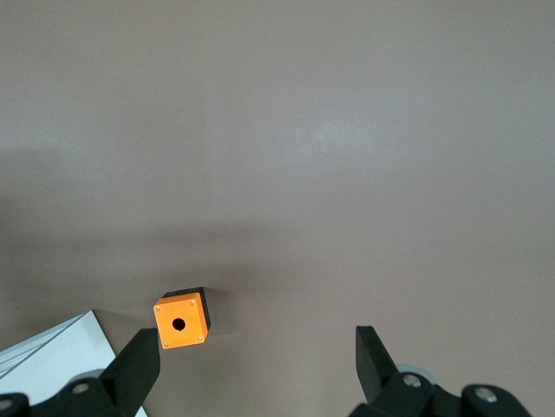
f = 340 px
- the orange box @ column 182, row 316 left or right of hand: Left.
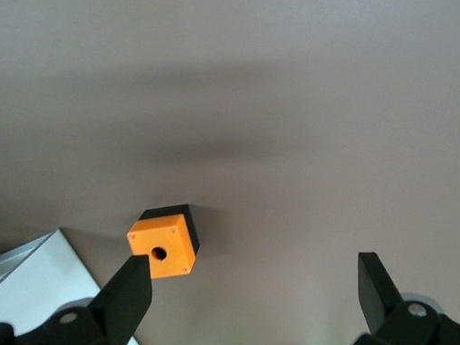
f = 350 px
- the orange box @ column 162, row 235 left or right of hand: Left.
